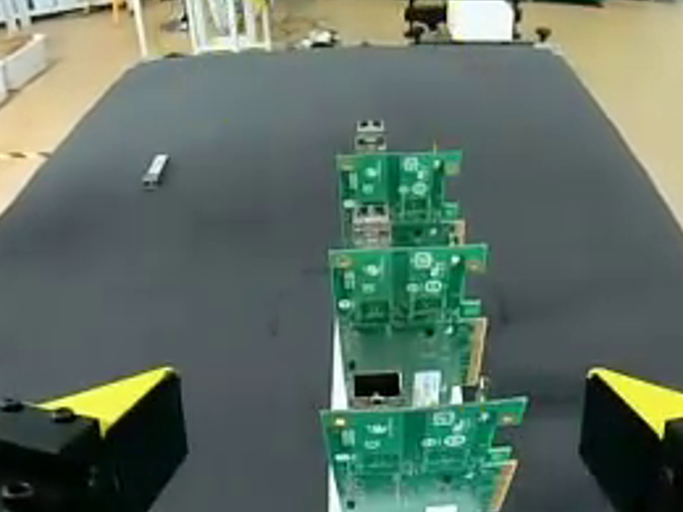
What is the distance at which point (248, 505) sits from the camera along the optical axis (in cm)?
29.0

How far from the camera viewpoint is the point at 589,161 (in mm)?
521

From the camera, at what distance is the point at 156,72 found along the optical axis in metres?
0.80

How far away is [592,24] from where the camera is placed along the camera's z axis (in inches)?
117.50

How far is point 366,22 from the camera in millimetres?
3157

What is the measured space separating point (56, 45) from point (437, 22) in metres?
2.86

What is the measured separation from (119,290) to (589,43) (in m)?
3.07

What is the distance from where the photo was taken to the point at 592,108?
0.60 m

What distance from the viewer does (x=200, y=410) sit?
1.124ft

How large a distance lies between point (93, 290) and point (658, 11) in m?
4.12

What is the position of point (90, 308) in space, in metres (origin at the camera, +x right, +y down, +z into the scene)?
(-0.205, 0.047, 0.421)

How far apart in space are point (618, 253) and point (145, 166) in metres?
0.48

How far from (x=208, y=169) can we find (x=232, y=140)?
0.06m

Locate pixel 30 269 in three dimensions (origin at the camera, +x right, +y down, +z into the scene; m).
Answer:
(-0.292, 0.020, 0.463)

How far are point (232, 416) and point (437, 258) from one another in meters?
0.19

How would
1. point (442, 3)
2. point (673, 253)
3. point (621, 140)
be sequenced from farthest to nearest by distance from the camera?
1. point (442, 3)
2. point (621, 140)
3. point (673, 253)

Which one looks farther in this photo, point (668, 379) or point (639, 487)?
point (668, 379)

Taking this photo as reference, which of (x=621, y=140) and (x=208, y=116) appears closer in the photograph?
(x=621, y=140)

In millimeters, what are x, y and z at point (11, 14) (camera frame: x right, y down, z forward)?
(-2765, -1838, 3650)

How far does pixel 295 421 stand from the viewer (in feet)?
1.09

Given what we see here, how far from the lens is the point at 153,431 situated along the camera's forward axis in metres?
0.10

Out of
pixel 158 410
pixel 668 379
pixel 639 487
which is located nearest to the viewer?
pixel 639 487
